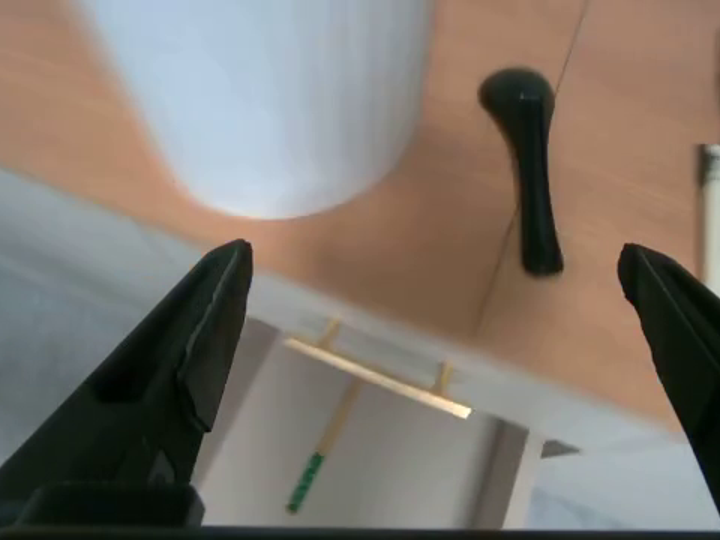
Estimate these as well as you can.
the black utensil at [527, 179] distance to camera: 27cm
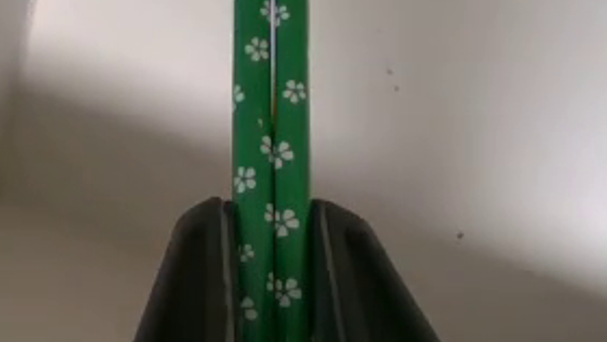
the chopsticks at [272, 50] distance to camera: 14cm
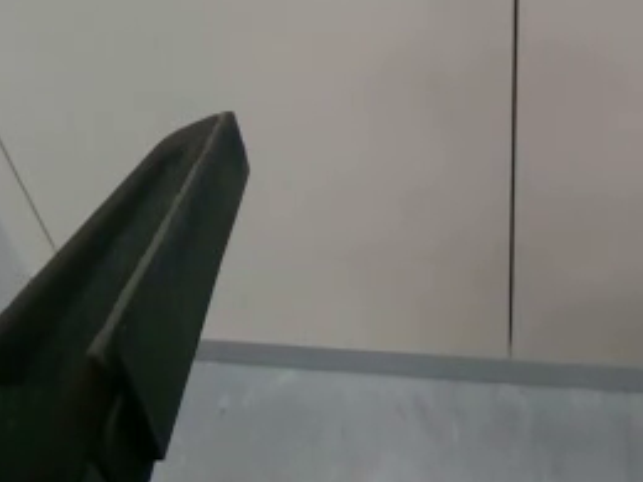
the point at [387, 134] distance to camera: 57cm
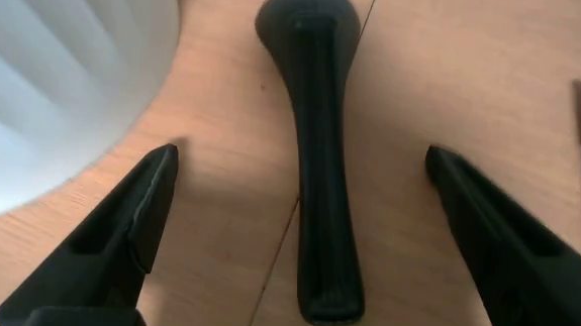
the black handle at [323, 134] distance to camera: 12cm
